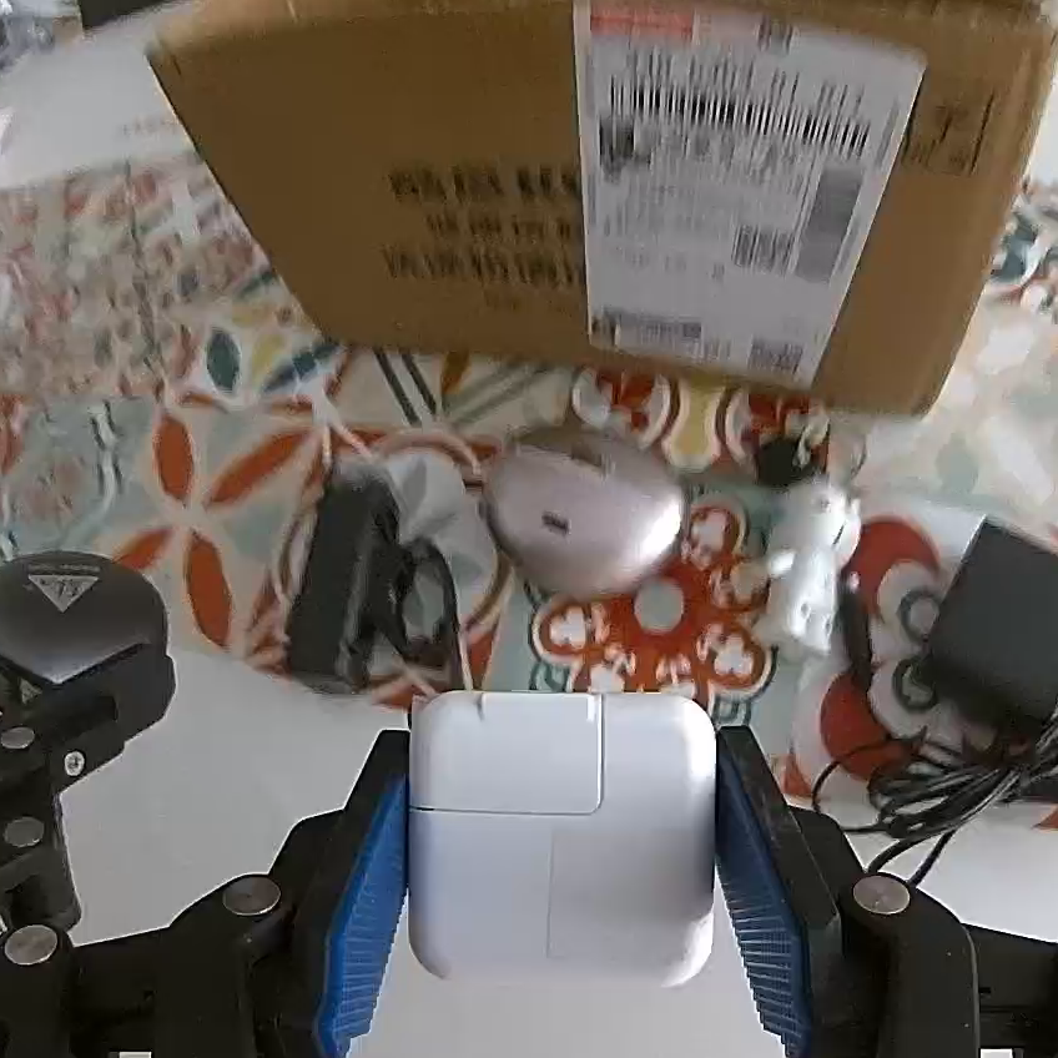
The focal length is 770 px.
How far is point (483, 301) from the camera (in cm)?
24.4
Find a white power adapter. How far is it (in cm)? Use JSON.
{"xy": [562, 819], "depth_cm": 10.0}
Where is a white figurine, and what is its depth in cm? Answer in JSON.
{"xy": [817, 525], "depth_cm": 21.0}
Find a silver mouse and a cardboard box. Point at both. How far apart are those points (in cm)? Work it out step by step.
Silver mouse: pixel (583, 509), depth: about 21.9 cm
Cardboard box: pixel (374, 86), depth: about 16.3 cm
Difference across the image: about 11.7 cm
Depth difference = 21.9 - 16.3 = 5.6 cm
Distance = sqrt(difference across the image^2 + depth difference^2) = sqrt(11.7^2 + 5.6^2) = 13.0 cm
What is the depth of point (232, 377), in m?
0.31
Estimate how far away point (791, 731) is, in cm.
21.2
